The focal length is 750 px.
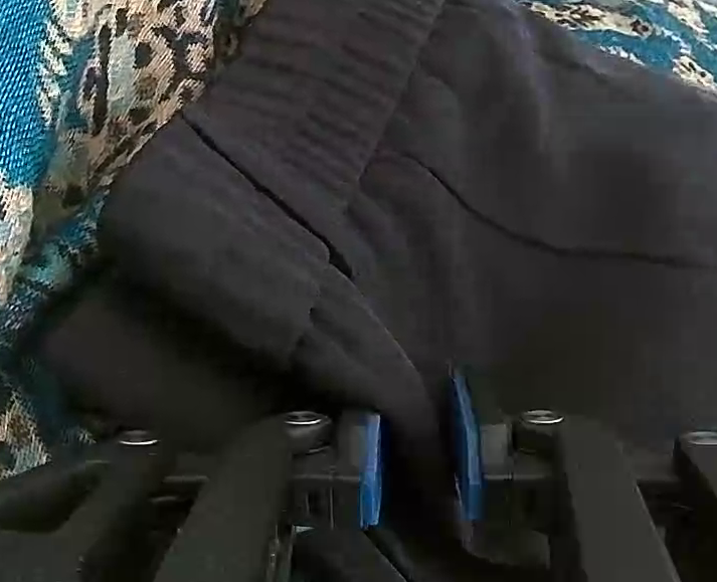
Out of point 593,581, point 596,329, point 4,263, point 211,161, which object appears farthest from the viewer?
point 596,329

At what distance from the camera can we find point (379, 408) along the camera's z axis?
0.139 meters

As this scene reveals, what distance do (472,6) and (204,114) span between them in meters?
0.098

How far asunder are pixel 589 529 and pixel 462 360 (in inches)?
3.70

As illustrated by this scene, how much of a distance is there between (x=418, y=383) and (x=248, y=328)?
34mm

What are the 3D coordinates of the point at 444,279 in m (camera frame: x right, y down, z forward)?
(0.020, -0.003, 0.176)

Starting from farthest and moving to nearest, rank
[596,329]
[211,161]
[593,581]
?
[596,329] > [211,161] > [593,581]

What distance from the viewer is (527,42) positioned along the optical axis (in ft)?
0.716

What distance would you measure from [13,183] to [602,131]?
160 mm

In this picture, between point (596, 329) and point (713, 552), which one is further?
point (596, 329)

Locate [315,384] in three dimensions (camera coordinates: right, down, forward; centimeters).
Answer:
(-0.8, 1.8, 14.1)

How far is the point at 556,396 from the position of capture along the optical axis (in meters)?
0.164

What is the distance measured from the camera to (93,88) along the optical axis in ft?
0.569

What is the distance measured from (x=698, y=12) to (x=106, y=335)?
1.177 ft

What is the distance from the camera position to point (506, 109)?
0.204 meters

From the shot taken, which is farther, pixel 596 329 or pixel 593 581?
pixel 596 329

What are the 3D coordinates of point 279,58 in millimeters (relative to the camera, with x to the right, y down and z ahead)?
(-21, -60, 188)

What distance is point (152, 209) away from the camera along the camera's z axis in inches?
5.63

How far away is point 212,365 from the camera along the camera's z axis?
144 mm

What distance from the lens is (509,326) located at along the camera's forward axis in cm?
17.4

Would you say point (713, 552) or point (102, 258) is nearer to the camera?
point (713, 552)

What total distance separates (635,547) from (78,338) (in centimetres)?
11.0

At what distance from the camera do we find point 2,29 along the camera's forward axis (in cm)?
13.6
